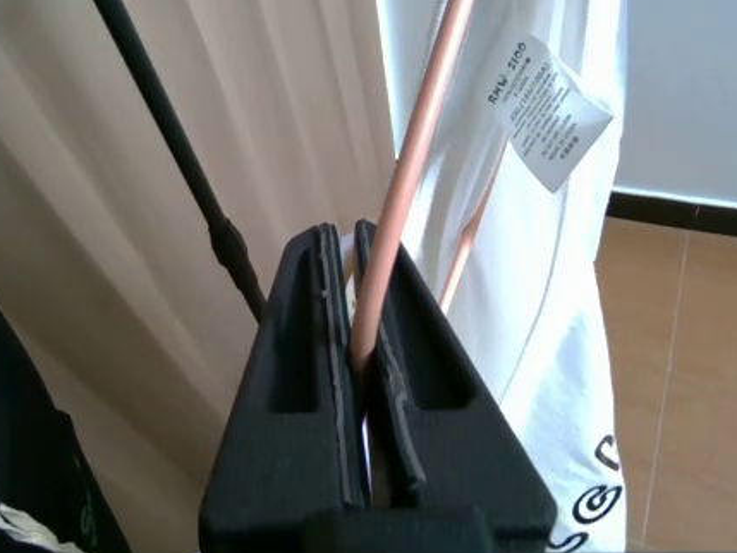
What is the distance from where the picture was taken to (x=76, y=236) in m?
0.730

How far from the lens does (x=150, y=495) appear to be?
1.024 meters

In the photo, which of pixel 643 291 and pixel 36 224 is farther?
pixel 643 291

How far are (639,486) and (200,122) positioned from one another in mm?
1023

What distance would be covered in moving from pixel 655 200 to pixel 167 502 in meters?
1.339

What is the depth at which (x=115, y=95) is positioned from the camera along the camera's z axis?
28.18 inches

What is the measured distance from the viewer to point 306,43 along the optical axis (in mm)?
1025

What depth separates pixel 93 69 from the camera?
67.9cm

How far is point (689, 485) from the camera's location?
1080 mm

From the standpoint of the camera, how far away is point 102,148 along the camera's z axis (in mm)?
723

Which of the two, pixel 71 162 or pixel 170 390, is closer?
pixel 71 162

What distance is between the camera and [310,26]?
3.347ft

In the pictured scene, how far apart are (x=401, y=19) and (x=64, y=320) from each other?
40.34 inches

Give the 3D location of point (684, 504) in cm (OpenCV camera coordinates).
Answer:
(55.9, 40.7, 106.0)

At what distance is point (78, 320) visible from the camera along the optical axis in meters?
0.770

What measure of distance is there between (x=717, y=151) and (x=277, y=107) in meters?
0.966

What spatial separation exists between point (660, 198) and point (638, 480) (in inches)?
27.73

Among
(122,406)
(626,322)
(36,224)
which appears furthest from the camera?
(626,322)

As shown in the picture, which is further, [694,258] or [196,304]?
[694,258]

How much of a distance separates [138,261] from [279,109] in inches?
15.25

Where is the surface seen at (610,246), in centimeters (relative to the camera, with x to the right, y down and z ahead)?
(60.8, -7.7, 148.4)

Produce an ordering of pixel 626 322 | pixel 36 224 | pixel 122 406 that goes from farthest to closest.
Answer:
pixel 626 322 > pixel 122 406 > pixel 36 224

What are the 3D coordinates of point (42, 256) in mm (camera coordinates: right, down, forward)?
(-435, -26, 694)
